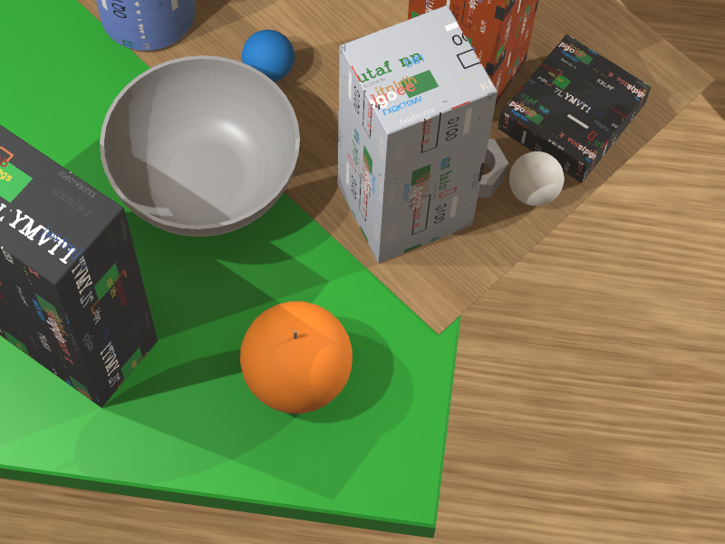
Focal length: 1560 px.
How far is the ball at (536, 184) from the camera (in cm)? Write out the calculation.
Real size ≈ 3.9 cm
Edges: (536, 151), (536, 205)
Size in pixels = 205 - 151 = 54 px
Depth = focal length × real size / size in pixels = 1560 × 3.9 / 54 = 112.7 cm
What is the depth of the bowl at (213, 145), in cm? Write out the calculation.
Real size ≈ 14.1 cm
Edges: (100, 145), (298, 145)
Size in pixels = 298 - 100 = 198 px
Depth = focal length × real size / size in pixels = 1560 × 14.1 / 198 = 111.1 cm
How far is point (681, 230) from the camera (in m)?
2.007
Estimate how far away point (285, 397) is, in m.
1.030
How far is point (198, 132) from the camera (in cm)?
116.4
